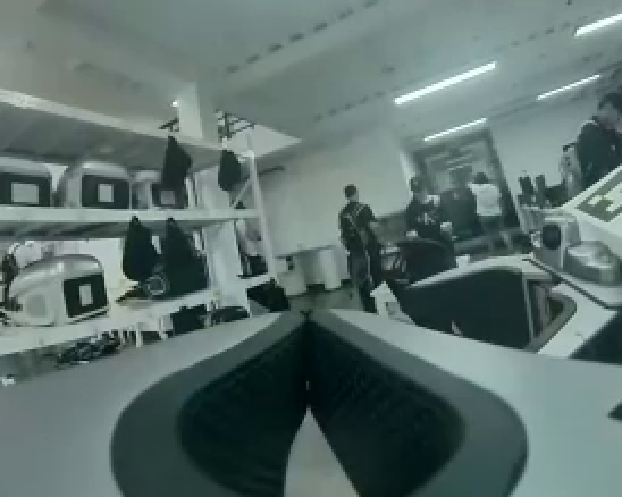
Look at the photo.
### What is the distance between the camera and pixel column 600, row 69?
about 14.6 feet

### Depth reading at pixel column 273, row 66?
about 9.1 feet

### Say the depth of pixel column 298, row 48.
about 8.7 feet

